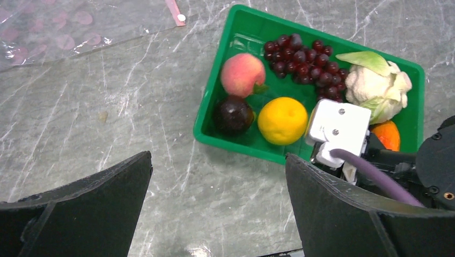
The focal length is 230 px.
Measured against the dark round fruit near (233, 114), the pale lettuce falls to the right in the image.
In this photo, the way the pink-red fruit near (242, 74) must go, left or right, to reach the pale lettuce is right.
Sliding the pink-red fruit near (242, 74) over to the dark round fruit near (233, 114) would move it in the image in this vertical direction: down.
